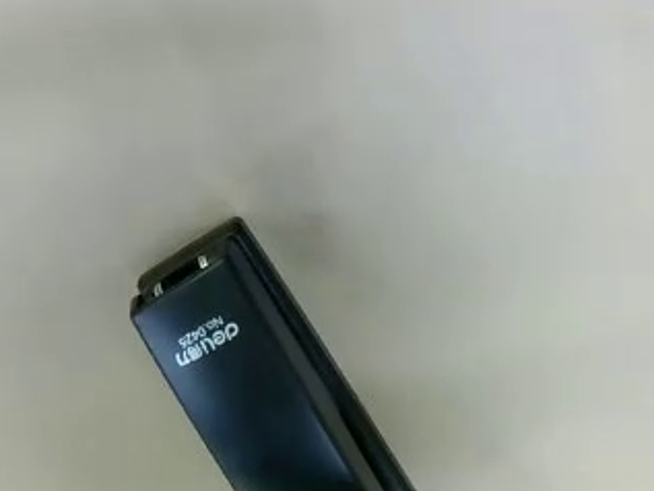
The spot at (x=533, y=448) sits 0.22 meters from the camera.
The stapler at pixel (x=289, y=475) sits 0.17 meters from the camera.
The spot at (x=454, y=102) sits 0.20 meters from the camera.
